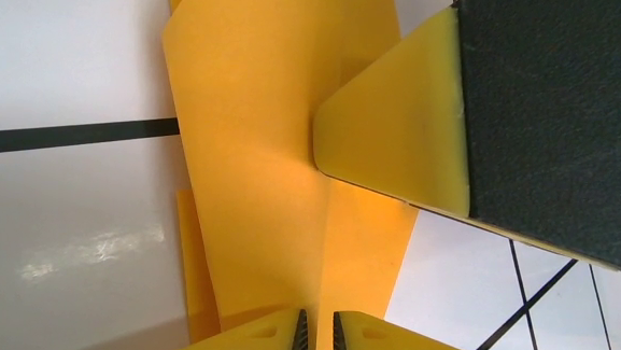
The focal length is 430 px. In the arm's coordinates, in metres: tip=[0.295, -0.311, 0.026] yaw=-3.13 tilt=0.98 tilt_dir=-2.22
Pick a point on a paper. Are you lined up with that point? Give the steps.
Paper: pixel (252, 74)
Where the gripper would land if lowered vertically: (272, 324)
Offset right in the image ~ -0.013 m
Offset up in the image ~ 0.060 m
Image right, in the arm's axes = (cos(yaw), sin(yaw)) = (cos(-3.13), sin(-3.13)) = (-1.000, -0.012)
Image up, in the arm's axes = (-sin(yaw), cos(yaw)) = (0.012, -1.000)
Move = offset right * image right + offset up * image up = -0.013 * (-1.000, -0.012) + 0.060 * (0.012, -1.000) = (0.014, -0.060) m
Target = tip + move = (0.295, -0.311) + (0.014, -0.060) = (0.309, -0.371) m
Length of the move = sqrt(0.014**2 + (-0.060)**2) = 0.062 m
Lined up (within 0.02 m)? 0.062 >= 0.02, so no
